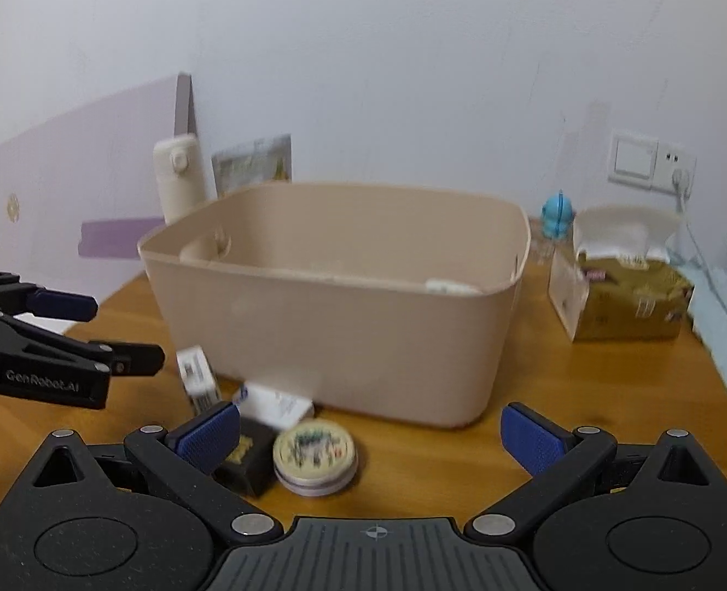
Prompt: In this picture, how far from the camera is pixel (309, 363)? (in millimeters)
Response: Its depth is about 270 millimeters.

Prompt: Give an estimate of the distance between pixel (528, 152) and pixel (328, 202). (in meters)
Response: Around 0.394 meters, point to point.

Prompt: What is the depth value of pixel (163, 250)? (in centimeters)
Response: The depth is 33.2 centimeters.

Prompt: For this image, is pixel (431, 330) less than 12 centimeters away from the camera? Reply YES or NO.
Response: NO

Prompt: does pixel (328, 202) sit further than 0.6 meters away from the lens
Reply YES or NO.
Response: NO

